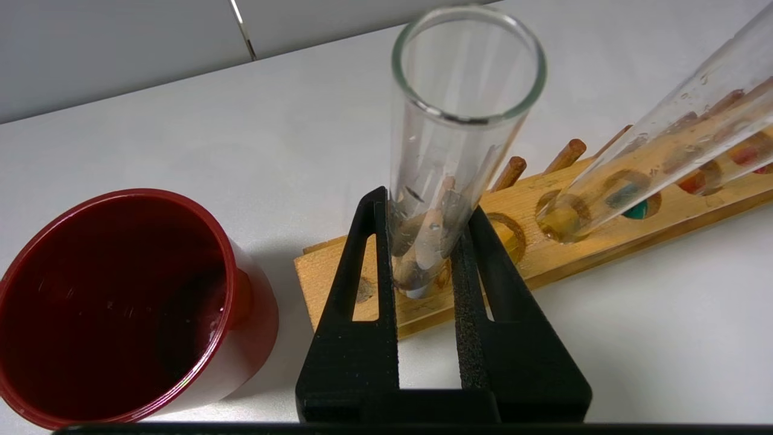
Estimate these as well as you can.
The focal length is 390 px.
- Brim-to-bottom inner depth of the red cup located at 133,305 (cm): 8.7cm
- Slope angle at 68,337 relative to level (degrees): 84°
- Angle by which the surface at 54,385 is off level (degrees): 85°
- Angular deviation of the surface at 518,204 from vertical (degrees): 84°
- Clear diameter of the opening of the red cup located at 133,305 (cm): 7.5cm
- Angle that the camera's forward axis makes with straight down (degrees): 22°
